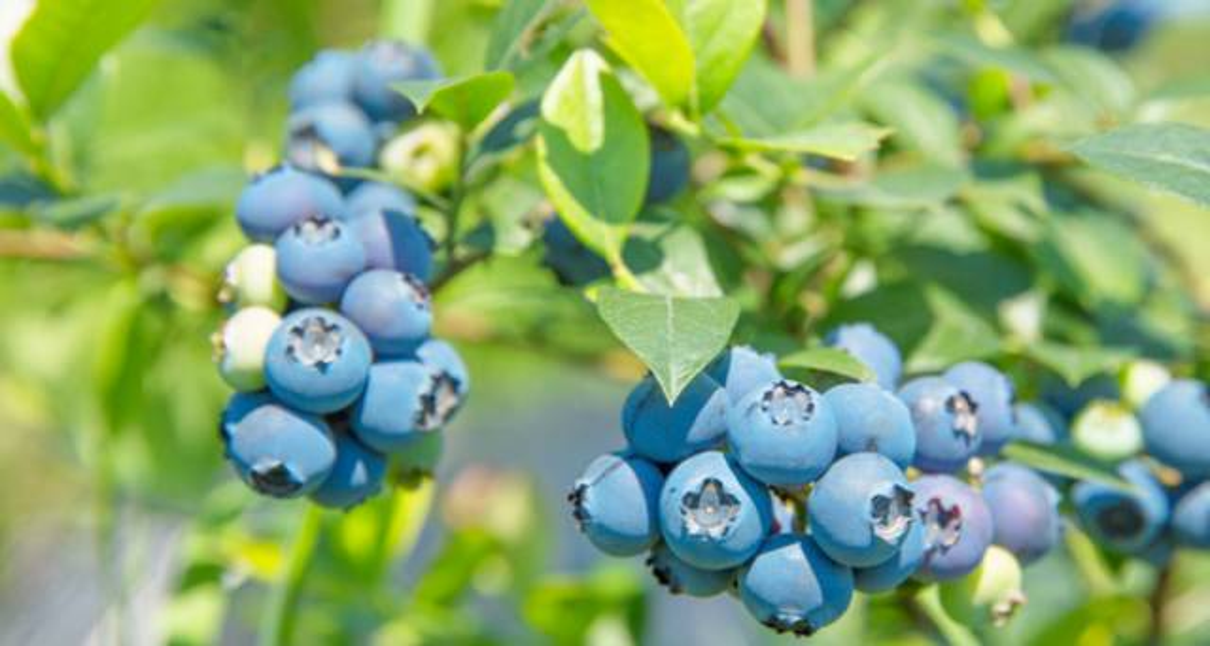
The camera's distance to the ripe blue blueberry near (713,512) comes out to 30 cm.
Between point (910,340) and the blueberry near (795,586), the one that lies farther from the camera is point (910,340).
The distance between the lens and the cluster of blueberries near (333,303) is 33 cm.
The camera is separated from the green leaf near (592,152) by 34 cm.
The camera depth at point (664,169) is 37 cm.
